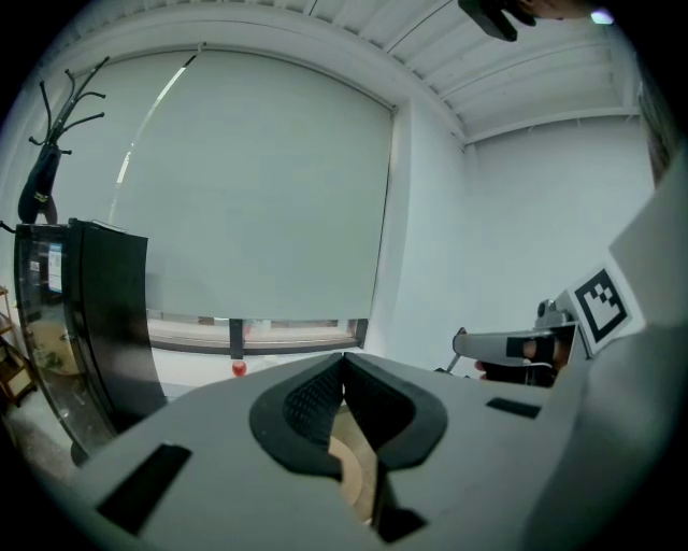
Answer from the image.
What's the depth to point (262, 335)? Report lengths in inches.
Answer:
43.3 in
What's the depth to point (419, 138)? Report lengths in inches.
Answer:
40.0 in
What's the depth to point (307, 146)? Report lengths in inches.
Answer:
32.9 in
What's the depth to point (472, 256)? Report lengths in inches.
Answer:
56.4 in
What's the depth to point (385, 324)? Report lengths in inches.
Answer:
42.9 in
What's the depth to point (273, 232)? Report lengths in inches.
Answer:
32.4 in
